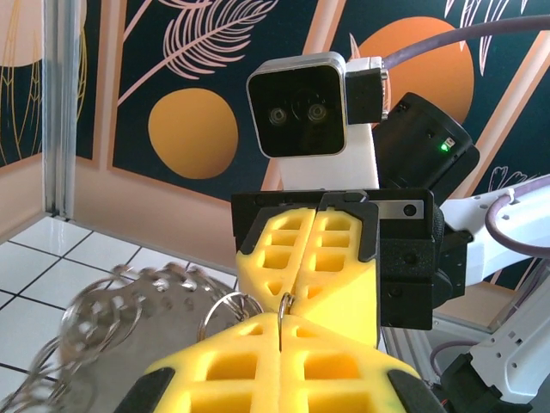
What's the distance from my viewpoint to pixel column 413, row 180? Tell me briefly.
22.3 cm.
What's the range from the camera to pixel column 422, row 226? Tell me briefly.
Roughly 16.4 cm.
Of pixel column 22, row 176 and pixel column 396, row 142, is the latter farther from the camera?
no
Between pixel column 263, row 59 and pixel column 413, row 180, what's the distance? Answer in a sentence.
That's roughly 45.2 cm.
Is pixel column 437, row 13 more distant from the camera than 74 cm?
no
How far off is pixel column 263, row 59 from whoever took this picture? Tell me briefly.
About 58.9 cm.
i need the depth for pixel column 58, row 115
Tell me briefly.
About 63.6 cm from the camera.
